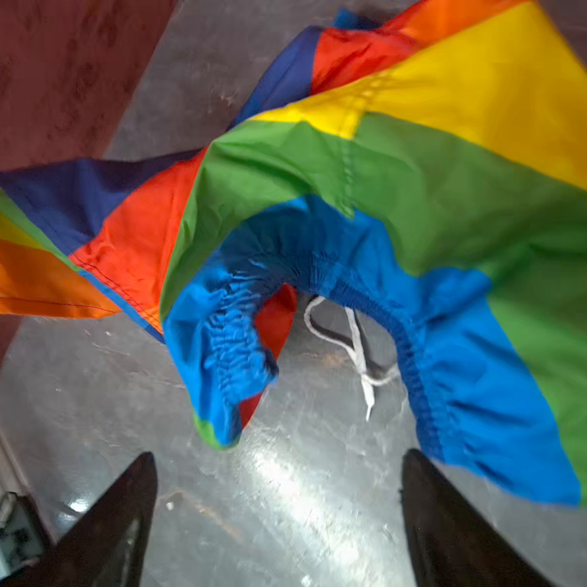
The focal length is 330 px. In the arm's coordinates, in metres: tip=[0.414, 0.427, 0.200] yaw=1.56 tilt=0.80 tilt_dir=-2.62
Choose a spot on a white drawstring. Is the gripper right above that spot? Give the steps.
White drawstring: at (352, 345)
Going straight down, the gripper lands at: (378, 402)
Error right in the image ≈ -0.016 m
Error up in the image ≈ 0.039 m
Image right, in the arm's axes = (cos(yaw), sin(yaw)) = (cos(1.56), sin(1.56)) = (0.011, 1.000)
Image up, in the arm's axes = (-sin(yaw), cos(yaw)) = (-1.000, 0.011)
Move = error right * image right + error up * image up = -0.016 * (0.011, 1.000) + 0.039 * (-1.000, 0.011) = (-0.039, -0.016) m
Target = tip + move = (0.414, 0.427) + (-0.039, -0.016) = (0.375, 0.411) m
Distance to move = sqrt((-0.039)^2 + (-0.016)^2) = 0.042 m
Lined up (within 0.02 m)? 0.042 >= 0.02, so no
